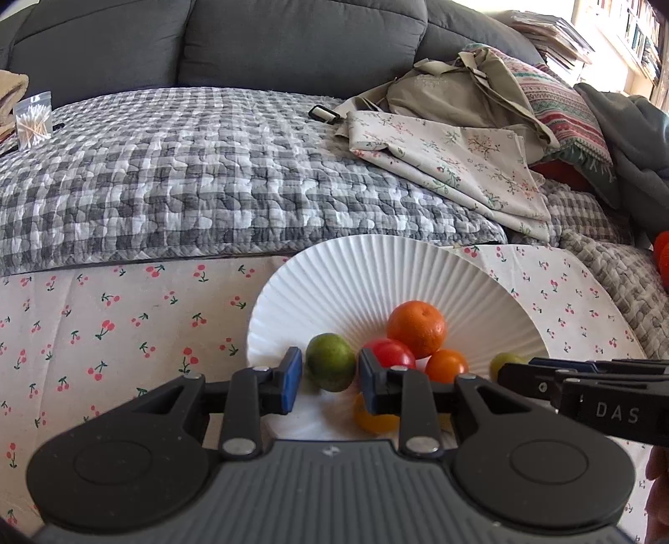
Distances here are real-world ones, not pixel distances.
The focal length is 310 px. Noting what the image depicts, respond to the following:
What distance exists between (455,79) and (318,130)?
0.386 m

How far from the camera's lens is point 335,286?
0.747 feet

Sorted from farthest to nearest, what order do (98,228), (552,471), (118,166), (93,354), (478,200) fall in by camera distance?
(478,200) → (118,166) → (98,228) → (93,354) → (552,471)

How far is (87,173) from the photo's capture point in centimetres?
22.8

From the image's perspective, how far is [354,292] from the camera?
0.233 m

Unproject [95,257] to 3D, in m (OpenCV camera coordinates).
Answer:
(-0.209, -0.022, 0.220)

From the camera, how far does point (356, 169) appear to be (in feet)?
1.063

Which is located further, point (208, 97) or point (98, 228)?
point (208, 97)

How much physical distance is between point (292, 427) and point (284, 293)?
0.294 ft

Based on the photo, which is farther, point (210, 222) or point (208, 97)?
point (208, 97)

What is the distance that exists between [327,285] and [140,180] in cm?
20.2

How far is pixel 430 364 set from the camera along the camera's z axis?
0.192 m

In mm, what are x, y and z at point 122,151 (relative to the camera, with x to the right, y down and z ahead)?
(-220, -138, 255)

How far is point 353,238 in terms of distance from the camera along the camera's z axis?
0.819 feet

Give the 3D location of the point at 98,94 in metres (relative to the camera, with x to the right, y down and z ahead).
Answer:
(-0.551, -0.443, 0.480)

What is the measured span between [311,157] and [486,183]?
0.855 ft

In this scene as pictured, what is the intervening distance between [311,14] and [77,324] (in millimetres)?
751

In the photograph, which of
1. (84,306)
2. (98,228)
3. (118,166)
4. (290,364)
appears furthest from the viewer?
(118,166)

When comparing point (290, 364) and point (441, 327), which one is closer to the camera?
point (290, 364)

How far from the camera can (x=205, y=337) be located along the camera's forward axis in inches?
8.06

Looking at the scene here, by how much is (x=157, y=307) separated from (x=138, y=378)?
61 millimetres

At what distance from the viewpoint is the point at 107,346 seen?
0.593 ft

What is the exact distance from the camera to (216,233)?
25.4 centimetres
